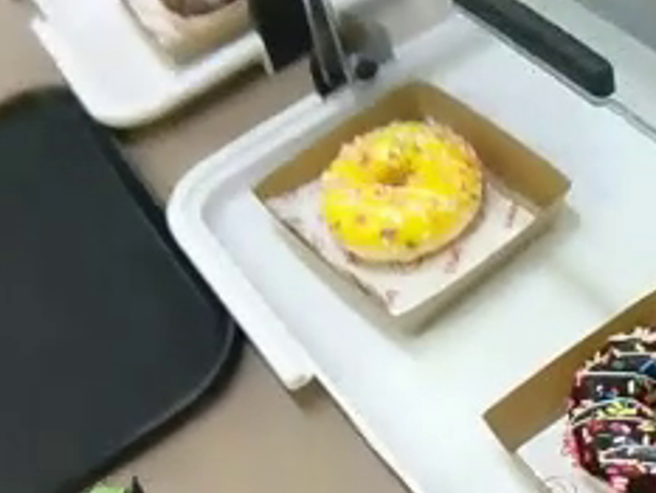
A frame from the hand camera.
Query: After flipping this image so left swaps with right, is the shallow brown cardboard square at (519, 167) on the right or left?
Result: Left.
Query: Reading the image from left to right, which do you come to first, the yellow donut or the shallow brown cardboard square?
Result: The yellow donut.
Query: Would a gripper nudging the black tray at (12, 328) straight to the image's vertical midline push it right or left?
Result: Right.
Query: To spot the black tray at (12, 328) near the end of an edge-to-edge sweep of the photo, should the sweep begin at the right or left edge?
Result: Right.
